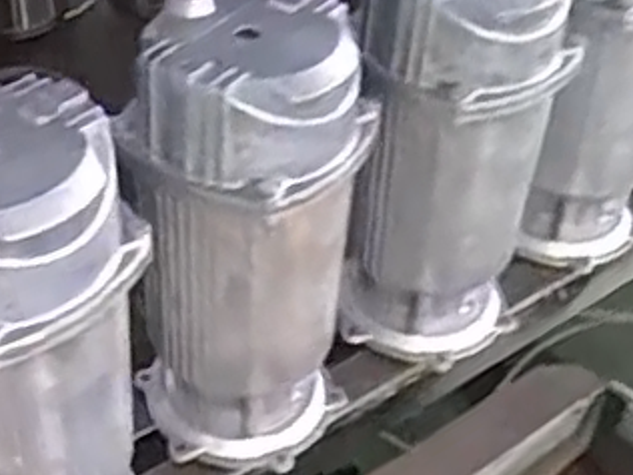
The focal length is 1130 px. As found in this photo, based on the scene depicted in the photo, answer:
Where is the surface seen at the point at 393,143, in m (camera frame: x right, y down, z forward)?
(0.049, -0.060, 0.728)

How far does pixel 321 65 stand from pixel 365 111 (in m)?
0.072

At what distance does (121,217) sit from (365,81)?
0.172 meters

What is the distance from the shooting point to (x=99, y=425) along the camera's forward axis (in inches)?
23.61

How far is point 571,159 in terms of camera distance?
85.6cm

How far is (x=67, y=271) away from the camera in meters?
0.520

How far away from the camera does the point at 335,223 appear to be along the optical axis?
2.146ft

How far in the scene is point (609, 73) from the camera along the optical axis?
31.40 inches

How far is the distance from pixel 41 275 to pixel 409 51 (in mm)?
269

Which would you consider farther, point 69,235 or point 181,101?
point 181,101

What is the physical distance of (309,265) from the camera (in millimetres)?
649

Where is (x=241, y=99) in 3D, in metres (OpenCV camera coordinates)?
(-0.038, -0.071, 0.576)

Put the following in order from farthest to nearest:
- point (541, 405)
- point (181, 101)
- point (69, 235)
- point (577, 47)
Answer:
point (541, 405) → point (577, 47) → point (181, 101) → point (69, 235)

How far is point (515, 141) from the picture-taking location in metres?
0.724

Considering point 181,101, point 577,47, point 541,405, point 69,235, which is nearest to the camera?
point 69,235

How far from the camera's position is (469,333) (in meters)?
0.848

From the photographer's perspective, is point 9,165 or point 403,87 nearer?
point 9,165

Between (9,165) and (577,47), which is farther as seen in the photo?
(577,47)

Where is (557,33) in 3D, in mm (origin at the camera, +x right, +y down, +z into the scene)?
(147, -126, 707)

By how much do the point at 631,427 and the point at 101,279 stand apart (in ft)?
1.503

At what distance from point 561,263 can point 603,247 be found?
38mm

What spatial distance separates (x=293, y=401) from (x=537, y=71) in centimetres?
26.9

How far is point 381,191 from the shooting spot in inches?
29.93
